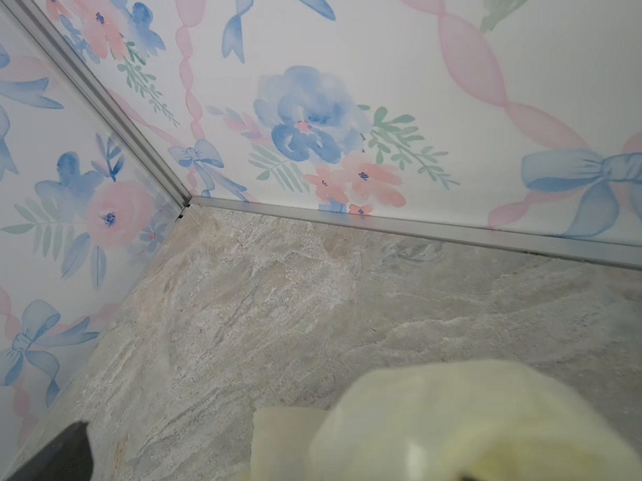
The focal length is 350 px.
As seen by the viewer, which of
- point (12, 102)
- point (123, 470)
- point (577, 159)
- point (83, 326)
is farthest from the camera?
point (83, 326)

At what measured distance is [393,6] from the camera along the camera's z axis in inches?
12.78

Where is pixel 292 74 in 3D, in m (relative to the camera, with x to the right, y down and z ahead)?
(-0.038, -0.181, 0.415)

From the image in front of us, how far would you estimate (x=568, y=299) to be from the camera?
37.8cm

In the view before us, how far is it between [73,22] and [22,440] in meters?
0.664

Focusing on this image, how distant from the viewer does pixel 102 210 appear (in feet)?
2.051

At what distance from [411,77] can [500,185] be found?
0.493ft

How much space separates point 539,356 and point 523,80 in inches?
8.94

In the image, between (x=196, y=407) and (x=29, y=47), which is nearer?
(x=196, y=407)

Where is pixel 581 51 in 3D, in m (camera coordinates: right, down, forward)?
(0.191, -0.133, 0.304)

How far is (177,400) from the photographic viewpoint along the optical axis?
456 mm

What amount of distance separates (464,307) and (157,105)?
0.530m

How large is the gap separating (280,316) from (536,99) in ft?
1.145

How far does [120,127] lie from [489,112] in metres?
0.590

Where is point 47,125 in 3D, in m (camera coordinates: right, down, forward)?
(-0.460, -0.181, 0.527)

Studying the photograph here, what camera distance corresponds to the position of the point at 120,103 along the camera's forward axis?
593 millimetres

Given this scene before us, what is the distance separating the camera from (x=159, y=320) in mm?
558

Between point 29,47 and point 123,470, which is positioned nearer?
point 123,470

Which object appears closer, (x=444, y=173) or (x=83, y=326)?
(x=444, y=173)

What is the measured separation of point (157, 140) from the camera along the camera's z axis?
2.113ft

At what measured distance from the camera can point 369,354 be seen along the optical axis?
0.409 meters

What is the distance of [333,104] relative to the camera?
427 millimetres

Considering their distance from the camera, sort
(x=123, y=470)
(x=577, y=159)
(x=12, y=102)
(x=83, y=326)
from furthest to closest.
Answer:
(x=83, y=326) → (x=12, y=102) → (x=123, y=470) → (x=577, y=159)
